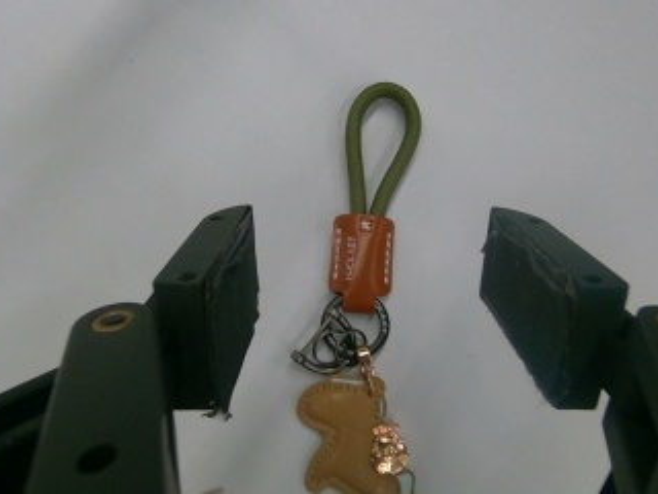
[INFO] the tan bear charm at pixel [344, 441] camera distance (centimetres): 17.2
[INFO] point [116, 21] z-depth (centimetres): 20.6
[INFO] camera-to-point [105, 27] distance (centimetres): 20.5
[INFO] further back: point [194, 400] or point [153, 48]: point [153, 48]
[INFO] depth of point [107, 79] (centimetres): 20.0
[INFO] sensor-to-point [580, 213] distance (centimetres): 20.7
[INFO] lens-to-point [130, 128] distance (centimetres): 19.6
